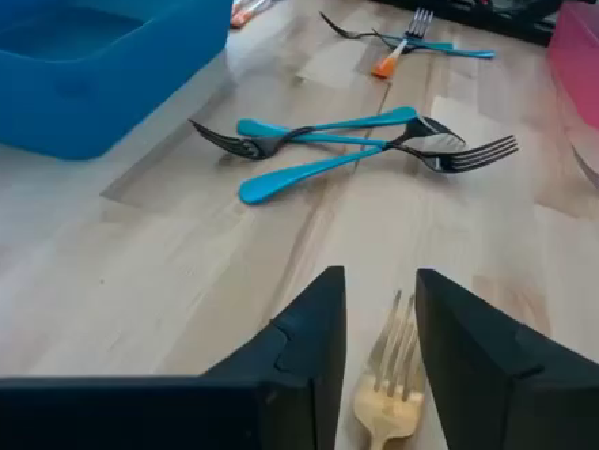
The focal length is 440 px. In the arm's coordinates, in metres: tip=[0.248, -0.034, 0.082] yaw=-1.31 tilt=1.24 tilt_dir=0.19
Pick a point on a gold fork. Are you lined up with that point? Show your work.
Gold fork: pixel (390, 388)
Going straight down, the gripper lands at: (318, 448)
Offset right in the picture ≈ 0.030 m
Offset up in the picture ≈ 0.026 m
Picture right, in the arm's axes = (cos(yaw), sin(yaw)) = (cos(-1.31), sin(-1.31)) = (0.258, -0.966)
Picture up, in the arm's axes = (-sin(yaw), cos(yaw)) = (0.966, 0.258)
Move = offset right × picture right + offset up × picture up = 0.030 × (0.258, -0.966) + 0.026 × (0.966, 0.258) = (0.033, -0.022) m
New position = tip + move = (0.248, -0.034) + (0.033, -0.022) = (0.281, -0.056) m
Length of the move = √(0.033² + (-0.022)²) = 0.040 m
Lined up (within 0.02 m)? 0.040 ≥ 0.02, so no
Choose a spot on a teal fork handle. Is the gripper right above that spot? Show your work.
Teal fork handle: pixel (261, 186)
Going straight down, the gripper lands at: (318, 448)
Offset right in the picture ≈ -0.044 m
Offset up in the picture ≈ 0.148 m
Picture right, in the arm's axes = (cos(yaw), sin(yaw)) = (cos(-1.31), sin(-1.31)) = (0.258, -0.966)
Picture up, in the arm's axes = (-sin(yaw), cos(yaw)) = (0.966, 0.258)
Move = offset right × picture right + offset up × picture up = -0.044 × (0.258, -0.966) + 0.148 × (0.966, 0.258) = (0.132, 0.081) m
New position = tip + move = (0.248, -0.034) + (0.132, 0.081) = (0.380, 0.047) m
Length of the move = √(0.132² + 0.081²) = 0.155 m
Lined up (within 0.02 m)? 0.155 ≥ 0.02, so no
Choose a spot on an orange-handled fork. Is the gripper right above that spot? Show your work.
Orange-handled fork: pixel (385, 68)
Going straight down, the gripper lands at: (318, 448)
Offset right in the picture ≈ 0.052 m
Offset up in the picture ≈ 0.375 m
Picture right, in the arm's axes = (cos(yaw), sin(yaw)) = (cos(-1.31), sin(-1.31)) = (0.258, -0.966)
Picture up, in the arm's axes = (-sin(yaw), cos(yaw)) = (0.966, 0.258)
Move = offset right × picture right + offset up × picture up = 0.052 × (0.258, -0.966) + 0.375 × (0.966, 0.258) = (0.376, 0.047) m
New position = tip + move = (0.248, -0.034) + (0.376, 0.047) = (0.624, 0.013) m
Length of the move = √(0.376² + 0.047²) = 0.379 m
Lined up (within 0.02 m)? 0.379 ≥ 0.02, so no
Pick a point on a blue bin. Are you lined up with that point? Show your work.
Blue bin: pixel (53, 44)
Going straight down, the gripper lands at: (318, 448)
Offset right in the picture ≈ -0.251 m
Offset up in the picture ≈ 0.316 m
Picture right, in the arm's axes = (cos(yaw), sin(yaw)) = (cos(-1.31), sin(-1.31)) = (0.258, -0.966)
Picture up, in the arm's axes = (-sin(yaw), cos(yaw)) = (0.966, 0.258)
Move = offset right × picture right + offset up × picture up = -0.251 × (0.258, -0.966) + 0.316 × (0.966, 0.258) = (0.240, 0.324) m
New position = tip + move = (0.248, -0.034) + (0.240, 0.324) = (0.488, 0.290) m
Length of the move = √(0.240² + 0.324²) = 0.403 m
Lined up (within 0.02 m)? 0.403 ≥ 0.02, so no
